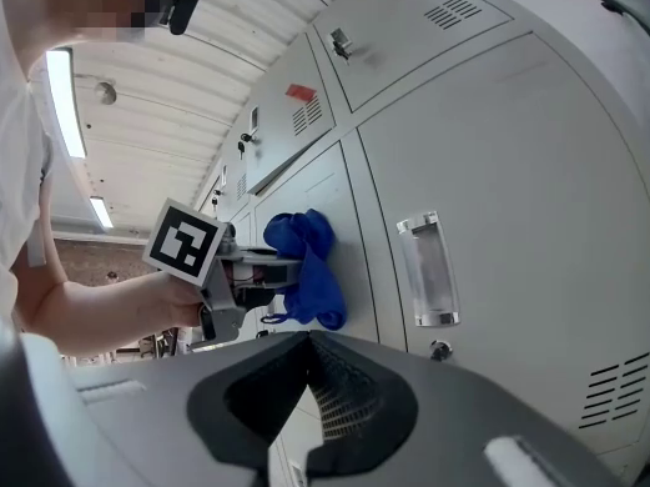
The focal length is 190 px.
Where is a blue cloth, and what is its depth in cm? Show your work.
Location: (305, 236)
Edges: (304, 323), (305, 212)
Apparent size = √((305 − 304)² + (323 − 212)²) = 111 px
Real size ≈ 13.5 cm
Depth = focal length × real size / apparent size = 190 × 13.5 / 111 = 23.1 cm
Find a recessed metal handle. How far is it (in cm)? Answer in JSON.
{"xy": [436, 302], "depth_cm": 15.0}
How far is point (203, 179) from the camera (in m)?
2.671
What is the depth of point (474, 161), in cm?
13.0
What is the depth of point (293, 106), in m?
0.342
